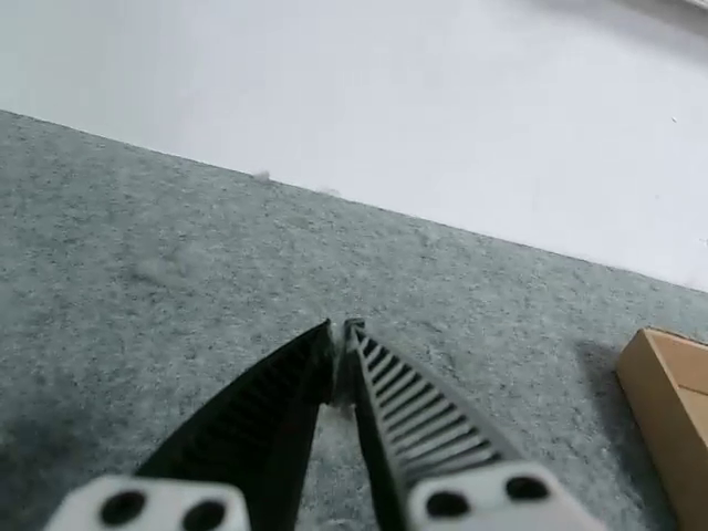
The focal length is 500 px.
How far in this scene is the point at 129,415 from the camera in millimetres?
229

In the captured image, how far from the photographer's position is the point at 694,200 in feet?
1.590

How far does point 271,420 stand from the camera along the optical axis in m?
0.093

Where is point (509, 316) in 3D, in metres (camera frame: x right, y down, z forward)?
(0.121, 0.039, 0.388)

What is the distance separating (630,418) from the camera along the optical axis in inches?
13.00

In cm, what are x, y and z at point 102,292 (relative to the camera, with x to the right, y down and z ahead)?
(-14.3, 1.5, 28.4)

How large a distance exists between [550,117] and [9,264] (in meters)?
0.414

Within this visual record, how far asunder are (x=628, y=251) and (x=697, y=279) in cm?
9.4

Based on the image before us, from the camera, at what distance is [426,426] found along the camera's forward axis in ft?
0.285

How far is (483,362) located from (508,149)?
0.210 m

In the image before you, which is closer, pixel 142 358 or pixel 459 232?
pixel 142 358

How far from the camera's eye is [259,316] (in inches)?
12.04

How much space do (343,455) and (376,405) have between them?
163 millimetres

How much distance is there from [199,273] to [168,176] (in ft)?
0.414

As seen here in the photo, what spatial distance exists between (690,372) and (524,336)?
12.0cm

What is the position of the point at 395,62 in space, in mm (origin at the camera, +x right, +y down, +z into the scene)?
(33, -164, 402)

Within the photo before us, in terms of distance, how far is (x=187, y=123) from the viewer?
1.395 feet

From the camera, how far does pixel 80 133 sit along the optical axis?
42.1 centimetres

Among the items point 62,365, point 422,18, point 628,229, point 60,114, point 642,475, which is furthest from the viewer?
point 628,229

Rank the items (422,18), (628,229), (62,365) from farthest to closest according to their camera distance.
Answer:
1. (628,229)
2. (422,18)
3. (62,365)

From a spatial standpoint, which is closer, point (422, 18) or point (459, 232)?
point (422, 18)

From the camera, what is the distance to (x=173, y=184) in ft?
1.309

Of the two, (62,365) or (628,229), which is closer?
(62,365)
